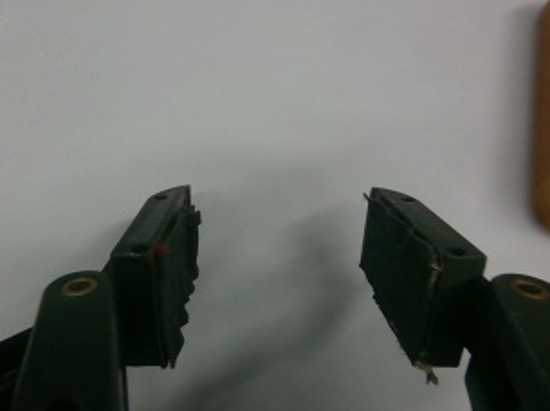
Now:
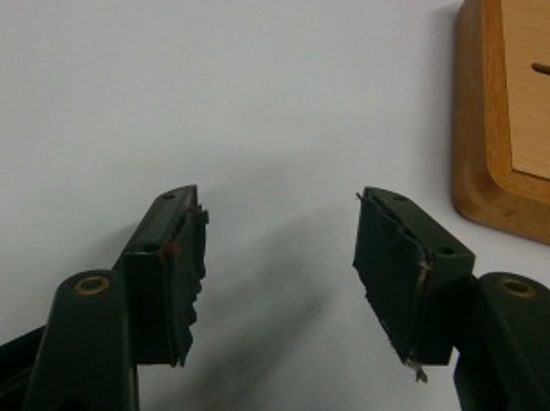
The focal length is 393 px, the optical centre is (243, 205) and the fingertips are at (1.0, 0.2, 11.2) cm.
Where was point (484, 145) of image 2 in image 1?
out of view
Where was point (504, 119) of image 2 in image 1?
out of view
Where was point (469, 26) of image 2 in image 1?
out of view
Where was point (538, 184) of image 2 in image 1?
out of view
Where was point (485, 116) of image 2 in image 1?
out of view
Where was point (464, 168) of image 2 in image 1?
[546, 177]
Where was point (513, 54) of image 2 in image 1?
out of view
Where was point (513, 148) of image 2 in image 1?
out of view
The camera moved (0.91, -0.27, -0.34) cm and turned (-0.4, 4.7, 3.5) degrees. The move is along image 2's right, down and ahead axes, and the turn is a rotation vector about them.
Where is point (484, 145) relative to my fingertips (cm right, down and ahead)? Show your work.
Match in image 1: out of view, so can't triangulate
Depth by eye ~ 12.6 cm
Right of the camera = (x - centre x) * depth / focal length = (484 - 243) * 12.6 / 393 = 7.7 cm
Down from the camera = (y - centre y) * depth / focal length = (145 - 205) * 12.6 / 393 = -1.9 cm
Offset = (right, down, depth) - fingertips = (7.7, -1.9, 12.6) - (1.0, 0.2, 11.2) = (6.7, -2.1, 1.4) cm
Between the fingers? no
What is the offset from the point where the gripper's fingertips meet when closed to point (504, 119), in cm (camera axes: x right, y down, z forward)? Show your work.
Match in image 1: out of view, so can't triangulate
Depth by eye ~ 12.9 cm
Right of the camera = (x - centre x) * depth / focal length = (504 - 243) * 12.9 / 393 = 8.6 cm
Down from the camera = (y - centre y) * depth / focal length = (119 - 205) * 12.9 / 393 = -2.8 cm
Offset = (right, down, depth) - fingertips = (8.6, -2.8, 12.9) - (1.0, 0.2, 11.2) = (7.6, -3.0, 1.7) cm
Between the fingers? no
